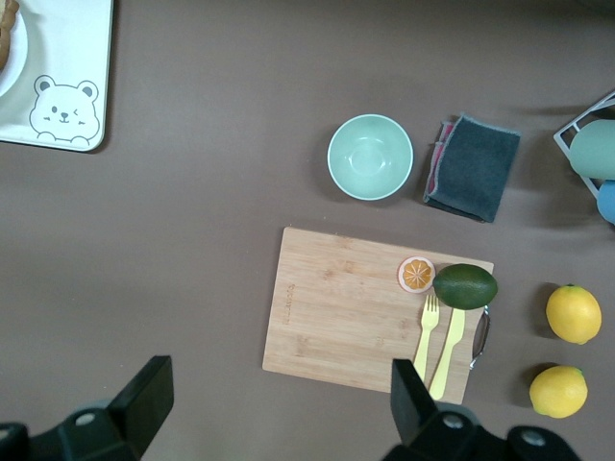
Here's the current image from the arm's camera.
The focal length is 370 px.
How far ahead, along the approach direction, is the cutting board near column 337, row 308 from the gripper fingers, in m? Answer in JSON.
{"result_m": 0.412}
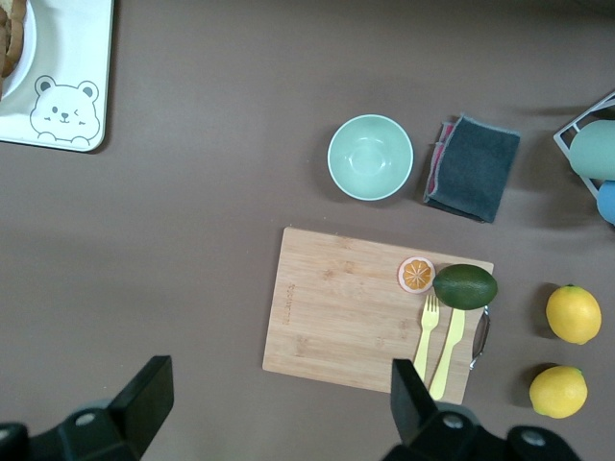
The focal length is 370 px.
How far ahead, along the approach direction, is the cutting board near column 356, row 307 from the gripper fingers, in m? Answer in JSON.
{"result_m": 0.410}
